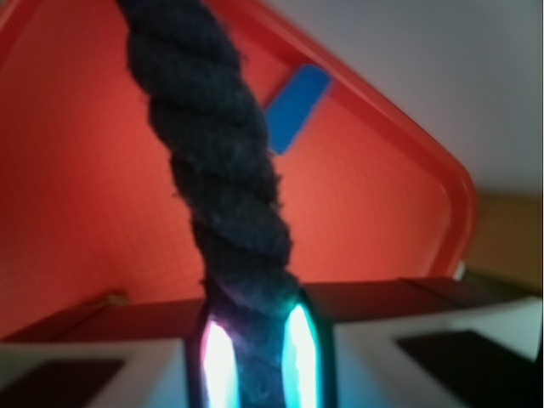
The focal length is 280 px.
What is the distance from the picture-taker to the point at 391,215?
231 millimetres

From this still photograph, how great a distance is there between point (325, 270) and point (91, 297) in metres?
0.165

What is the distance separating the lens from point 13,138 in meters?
0.146

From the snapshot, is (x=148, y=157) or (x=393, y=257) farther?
(x=393, y=257)

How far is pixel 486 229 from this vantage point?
0.235 metres

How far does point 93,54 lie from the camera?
151 mm

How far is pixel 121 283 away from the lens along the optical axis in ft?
0.580

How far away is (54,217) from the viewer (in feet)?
0.523

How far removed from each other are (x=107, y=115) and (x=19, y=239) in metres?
0.090

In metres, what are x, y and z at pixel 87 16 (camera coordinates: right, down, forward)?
(-0.097, -0.108, 0.146)

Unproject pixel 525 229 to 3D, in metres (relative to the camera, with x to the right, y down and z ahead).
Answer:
(0.221, 0.018, 0.210)

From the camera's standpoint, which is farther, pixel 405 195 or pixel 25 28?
pixel 405 195

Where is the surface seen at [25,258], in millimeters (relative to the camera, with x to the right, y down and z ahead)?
(-140, 30, 158)

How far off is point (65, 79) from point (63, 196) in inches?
2.64

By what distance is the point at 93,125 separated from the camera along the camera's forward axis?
0.158 metres

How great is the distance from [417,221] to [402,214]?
1.9 centimetres

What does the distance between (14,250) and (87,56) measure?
0.121 metres

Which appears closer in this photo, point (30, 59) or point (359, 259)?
point (30, 59)

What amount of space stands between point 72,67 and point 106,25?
0.031 metres

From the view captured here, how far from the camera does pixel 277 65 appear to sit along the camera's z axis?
180 millimetres

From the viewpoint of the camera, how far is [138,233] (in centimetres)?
17.6
